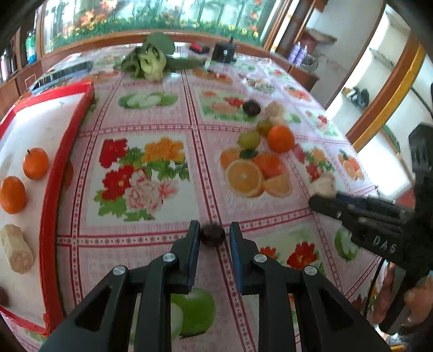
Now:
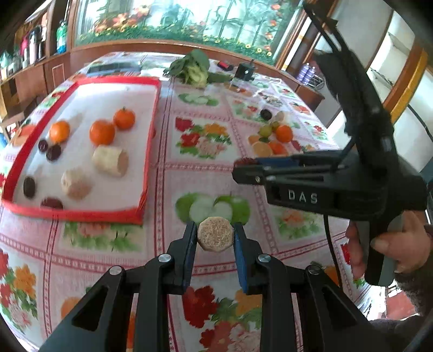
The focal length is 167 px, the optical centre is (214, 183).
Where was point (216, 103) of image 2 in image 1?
[173, 101]
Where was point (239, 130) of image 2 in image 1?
[206, 145]
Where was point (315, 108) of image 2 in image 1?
[310, 90]
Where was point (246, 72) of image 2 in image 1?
[225, 52]
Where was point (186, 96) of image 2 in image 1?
[130, 98]
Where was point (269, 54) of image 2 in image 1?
[256, 35]
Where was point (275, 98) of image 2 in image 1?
[265, 82]
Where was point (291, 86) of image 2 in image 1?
[283, 66]
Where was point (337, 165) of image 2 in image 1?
moved
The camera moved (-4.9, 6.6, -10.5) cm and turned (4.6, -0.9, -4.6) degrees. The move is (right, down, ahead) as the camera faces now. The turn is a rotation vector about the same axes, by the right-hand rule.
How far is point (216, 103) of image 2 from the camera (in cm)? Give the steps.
Same point in image 1: (173, 101)
Lens distortion: too large to triangulate
Depth by eye ≈ 32.8 cm
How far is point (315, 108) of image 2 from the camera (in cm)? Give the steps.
Same point in image 1: (310, 90)
Lens distortion: too large to triangulate
Depth by eye ≈ 142.1 cm
